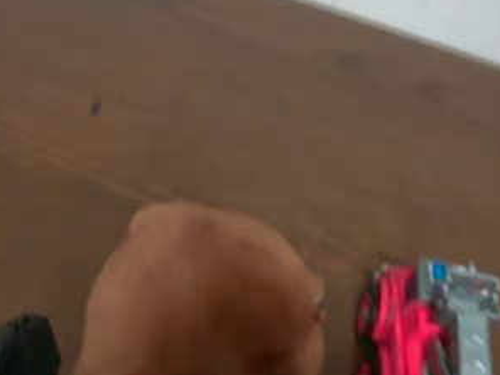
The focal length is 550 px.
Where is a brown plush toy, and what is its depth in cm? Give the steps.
Position in the image: (205, 304)
Edges: (89, 294), (322, 343)
Size in pixels = √((322 − 89)² + (343 − 294)²) = 238 px
True size ≈ 10.3 cm
Distance from the camera = focal length × true size ÷ size in pixels = 550 × 10.3 ÷ 238 = 23.8 cm
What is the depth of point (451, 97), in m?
0.53
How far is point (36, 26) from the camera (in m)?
0.46
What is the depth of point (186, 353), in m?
0.22
